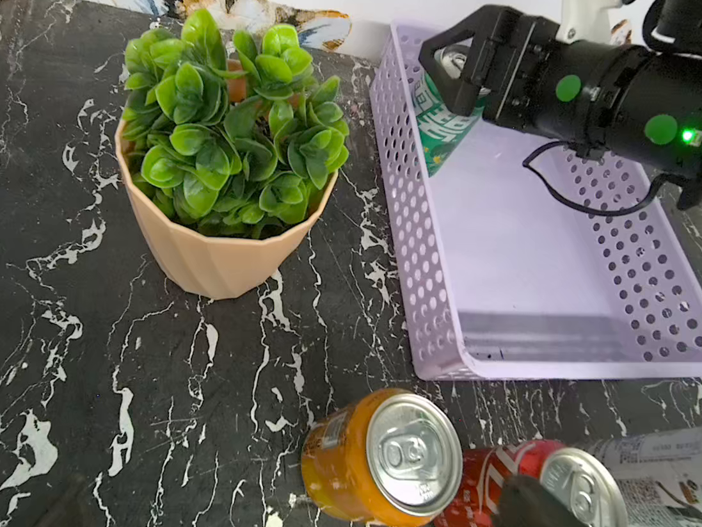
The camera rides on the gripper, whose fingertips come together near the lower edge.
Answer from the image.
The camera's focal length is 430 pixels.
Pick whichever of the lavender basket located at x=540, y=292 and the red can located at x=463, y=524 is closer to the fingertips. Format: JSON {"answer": "red can"}
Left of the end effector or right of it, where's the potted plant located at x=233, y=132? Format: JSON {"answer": "left"}
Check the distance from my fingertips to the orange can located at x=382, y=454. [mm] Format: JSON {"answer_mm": 137}
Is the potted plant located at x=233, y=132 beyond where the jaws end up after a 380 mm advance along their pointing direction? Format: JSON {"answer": false}
